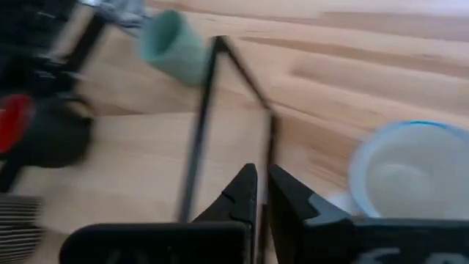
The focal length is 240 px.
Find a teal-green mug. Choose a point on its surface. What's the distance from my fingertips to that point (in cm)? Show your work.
Where the fingertips would meet: pixel (262, 173), depth ≈ 10.9 cm
Teal-green mug: pixel (163, 37), depth ≈ 38.5 cm
Ahead = object depth - fingertip depth = 38.5 - 10.9 = 27.6 cm
Right of the fingertips ≈ -13.2 cm
Down from the fingertips ≈ -17.3 cm
Total distance = √(ahead² + right² + down²) = √(27.6² + (-13.2)² + (-17.3)²) = 35.1 cm
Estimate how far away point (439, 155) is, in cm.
17.1
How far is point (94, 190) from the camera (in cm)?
37.3
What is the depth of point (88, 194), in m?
0.376
